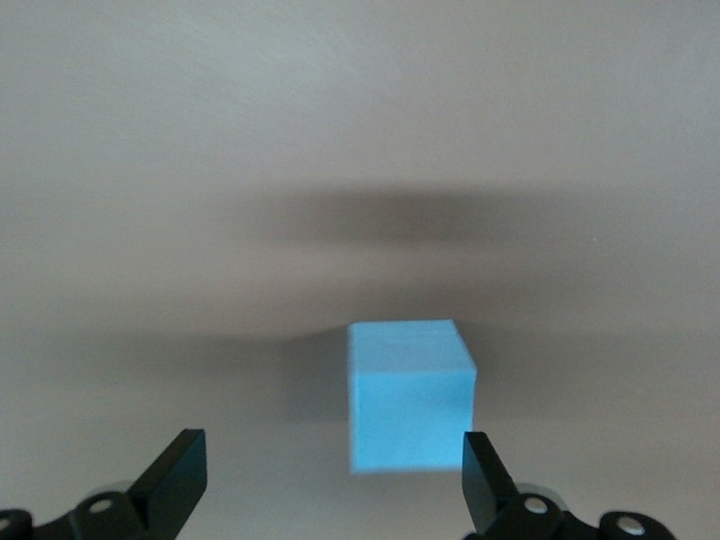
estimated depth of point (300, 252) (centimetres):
24
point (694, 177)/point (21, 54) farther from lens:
point (694, 177)
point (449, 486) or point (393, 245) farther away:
point (449, 486)
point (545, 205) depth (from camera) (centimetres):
24
